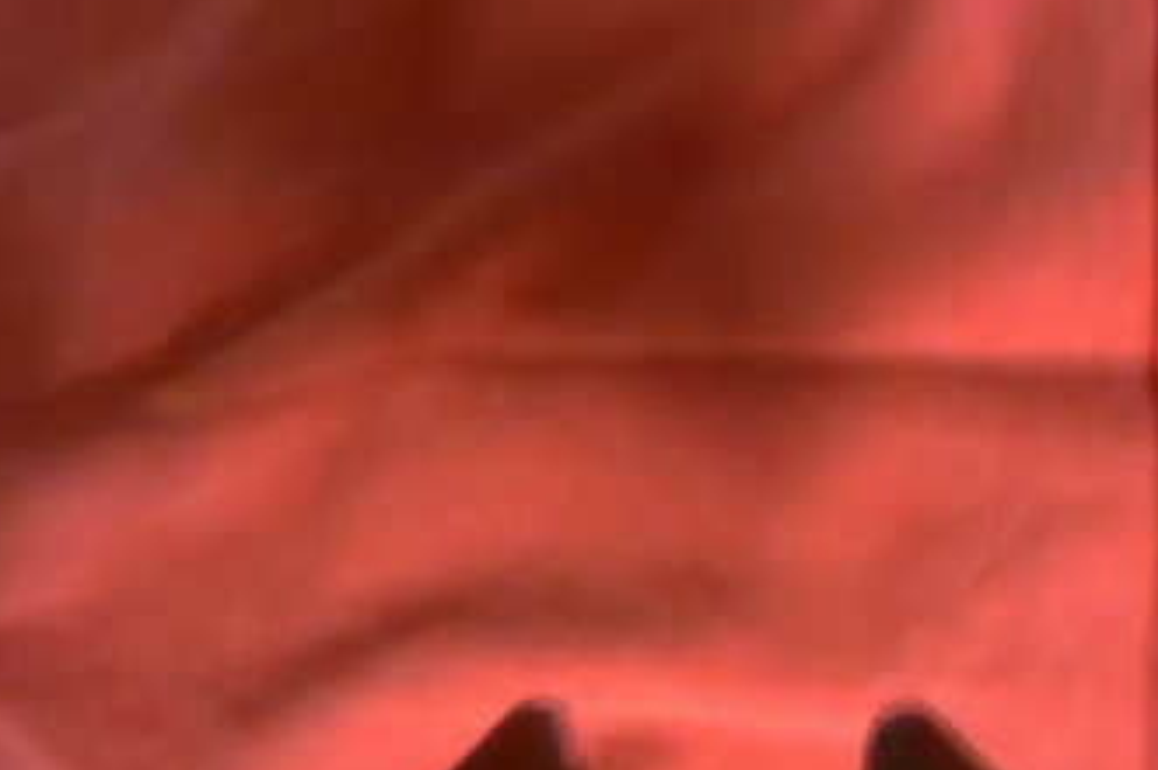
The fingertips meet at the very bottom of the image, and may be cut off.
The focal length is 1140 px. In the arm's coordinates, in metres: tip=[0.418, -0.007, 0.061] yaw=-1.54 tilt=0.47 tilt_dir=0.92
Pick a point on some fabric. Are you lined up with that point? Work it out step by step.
Fabric: at (474, 208)
Where the gripper would land: (898, 535)
Error right in the picture ≈ -0.068 m
Error up in the picture ≈ 0.043 m
Picture right, in the arm's axes = (cos(yaw), sin(yaw)) = (cos(-1.54), sin(-1.54)) = (0.031, -1.000)
Picture up, in the arm's axes = (-sin(yaw), cos(yaw)) = (1.000, 0.031)
Move = error right * picture right + error up * picture up = -0.068 * (0.031, -1.000) + 0.043 * (1.000, 0.031) = (0.041, 0.069) m
Target = tip + move = (0.418, -0.007) + (0.041, 0.069) = (0.459, 0.062) m
Distance to move = sqrt(0.041^2 + 0.069^2) = 0.080 m
Lined up (within 0.02 m)? 0.080 >= 0.02, so no
